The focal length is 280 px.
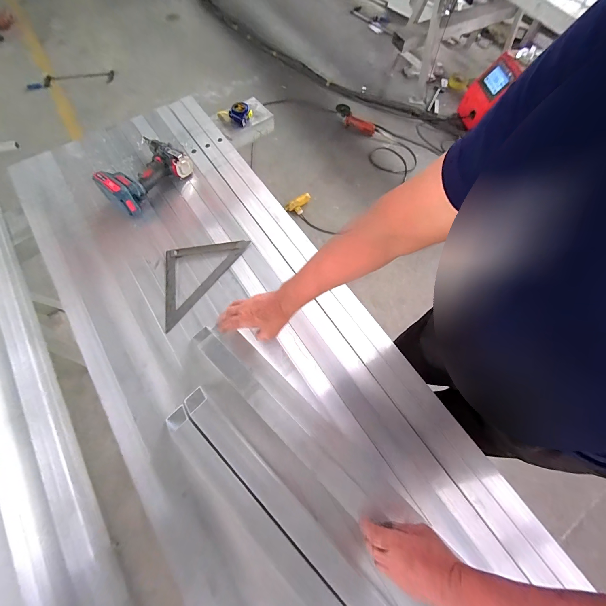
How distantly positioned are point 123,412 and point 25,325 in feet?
1.049

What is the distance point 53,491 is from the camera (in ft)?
1.581

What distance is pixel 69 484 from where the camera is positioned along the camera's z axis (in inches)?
19.87

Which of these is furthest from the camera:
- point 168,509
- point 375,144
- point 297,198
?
point 375,144

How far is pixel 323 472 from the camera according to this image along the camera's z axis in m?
0.484

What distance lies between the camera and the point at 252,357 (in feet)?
1.806

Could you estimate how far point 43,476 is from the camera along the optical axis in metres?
0.484

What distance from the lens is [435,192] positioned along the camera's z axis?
0.878ft

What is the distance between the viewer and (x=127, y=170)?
2.554 ft

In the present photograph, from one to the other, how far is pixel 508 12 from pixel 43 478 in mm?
3076

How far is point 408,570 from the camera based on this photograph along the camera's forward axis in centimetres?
35.8

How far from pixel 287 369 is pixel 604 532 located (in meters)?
1.283

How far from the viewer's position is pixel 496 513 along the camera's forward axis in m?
0.496

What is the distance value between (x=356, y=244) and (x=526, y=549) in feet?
1.938

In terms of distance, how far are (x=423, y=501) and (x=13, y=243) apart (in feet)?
3.724

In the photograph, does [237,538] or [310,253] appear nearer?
[237,538]

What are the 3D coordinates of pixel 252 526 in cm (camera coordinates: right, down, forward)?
(-8.3, 36.6, 45.6)

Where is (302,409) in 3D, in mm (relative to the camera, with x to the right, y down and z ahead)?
(-1, 205, 536)

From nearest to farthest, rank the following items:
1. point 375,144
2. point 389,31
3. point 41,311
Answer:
point 41,311 → point 375,144 → point 389,31

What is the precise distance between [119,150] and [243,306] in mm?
678

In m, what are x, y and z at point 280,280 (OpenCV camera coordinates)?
(-0.054, -0.054, 0.669)

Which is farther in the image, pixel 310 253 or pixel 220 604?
pixel 310 253

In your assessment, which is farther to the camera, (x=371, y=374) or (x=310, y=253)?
(x=310, y=253)
